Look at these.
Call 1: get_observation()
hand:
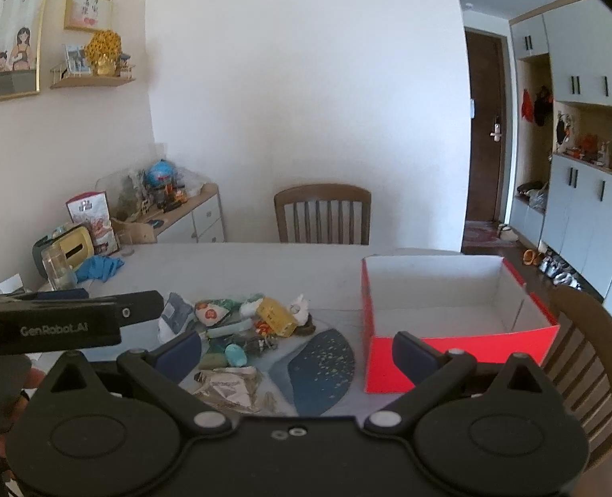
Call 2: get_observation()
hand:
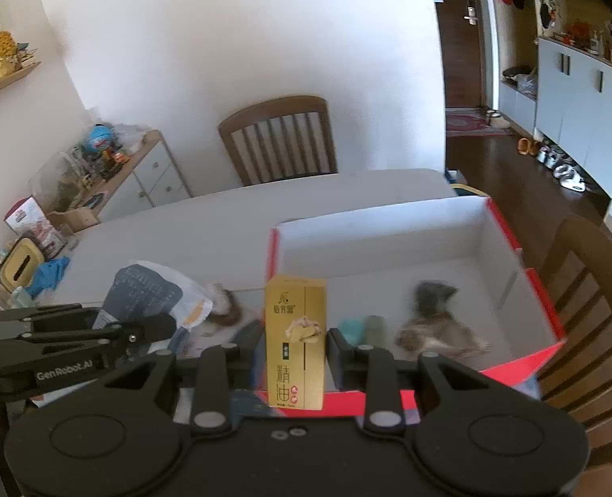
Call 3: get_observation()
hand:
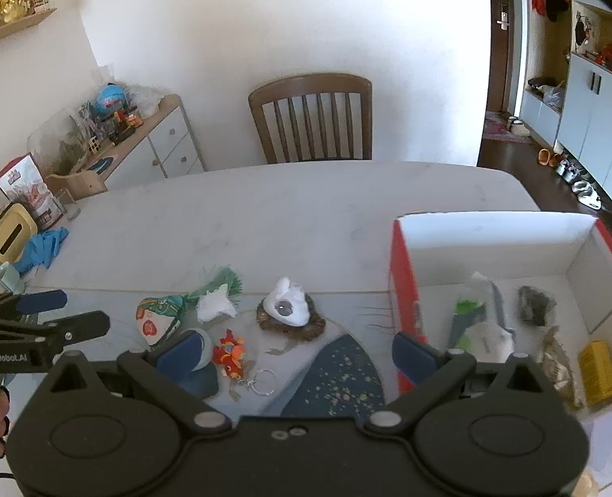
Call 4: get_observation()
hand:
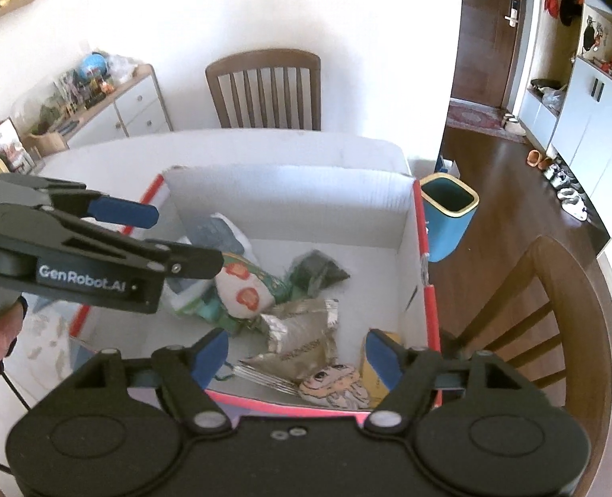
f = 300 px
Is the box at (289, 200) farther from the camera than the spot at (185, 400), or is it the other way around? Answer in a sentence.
Between the box at (289, 200) and the spot at (185, 400), the greater distance from the camera belongs to the box at (289, 200).

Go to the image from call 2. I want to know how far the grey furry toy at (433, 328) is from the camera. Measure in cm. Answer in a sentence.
The estimated depth of the grey furry toy at (433, 328) from the camera is 30 cm.

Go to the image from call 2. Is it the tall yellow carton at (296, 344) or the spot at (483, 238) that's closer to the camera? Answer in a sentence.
Between the tall yellow carton at (296, 344) and the spot at (483, 238), the one that comes first in depth is the tall yellow carton at (296, 344).

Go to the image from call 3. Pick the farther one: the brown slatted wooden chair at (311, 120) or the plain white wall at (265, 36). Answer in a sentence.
Depth comparison of the brown slatted wooden chair at (311, 120) and the plain white wall at (265, 36): the farther is the brown slatted wooden chair.

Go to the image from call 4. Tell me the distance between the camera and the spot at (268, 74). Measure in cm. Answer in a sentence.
The spot at (268, 74) has a depth from the camera of 104 cm.

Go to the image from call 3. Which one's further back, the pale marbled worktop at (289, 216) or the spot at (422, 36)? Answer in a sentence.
From the camera's viewpoint, the farther of the pale marbled worktop at (289, 216) and the spot at (422, 36) is the spot at (422, 36).

